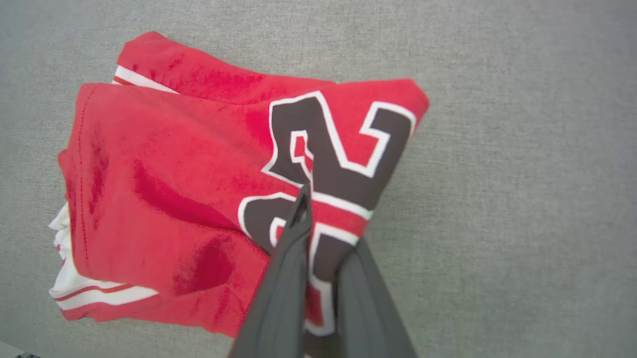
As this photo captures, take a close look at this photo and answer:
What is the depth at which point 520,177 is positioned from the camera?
14.5 centimetres

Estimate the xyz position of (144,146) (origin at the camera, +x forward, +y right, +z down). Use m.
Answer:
(0.142, -0.103, -0.018)

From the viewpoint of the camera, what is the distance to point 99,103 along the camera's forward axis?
0.150 m

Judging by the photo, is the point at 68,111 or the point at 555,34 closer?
the point at 555,34

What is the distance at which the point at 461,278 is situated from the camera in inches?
5.55

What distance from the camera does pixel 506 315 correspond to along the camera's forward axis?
0.136m

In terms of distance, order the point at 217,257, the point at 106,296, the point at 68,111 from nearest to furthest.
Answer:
the point at 217,257 < the point at 106,296 < the point at 68,111

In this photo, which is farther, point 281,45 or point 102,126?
point 281,45

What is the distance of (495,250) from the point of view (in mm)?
141

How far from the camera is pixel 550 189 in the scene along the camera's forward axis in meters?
0.142

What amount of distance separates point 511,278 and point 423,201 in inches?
2.64

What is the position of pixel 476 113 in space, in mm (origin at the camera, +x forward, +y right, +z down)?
(154, 103, -41)

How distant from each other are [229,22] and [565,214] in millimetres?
265

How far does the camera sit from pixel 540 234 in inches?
5.47

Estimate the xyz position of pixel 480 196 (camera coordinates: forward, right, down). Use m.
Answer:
(0.146, 0.100, 0.012)

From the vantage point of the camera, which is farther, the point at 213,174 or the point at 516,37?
the point at 516,37

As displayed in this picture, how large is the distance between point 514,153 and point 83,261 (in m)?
0.276

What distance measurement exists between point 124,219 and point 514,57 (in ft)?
0.877

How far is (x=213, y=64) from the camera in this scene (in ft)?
0.551

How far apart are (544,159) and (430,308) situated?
115 millimetres

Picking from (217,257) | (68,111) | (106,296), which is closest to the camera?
(217,257)

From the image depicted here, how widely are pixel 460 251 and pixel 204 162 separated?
15.7 centimetres

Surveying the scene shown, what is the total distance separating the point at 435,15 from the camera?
6.71 inches
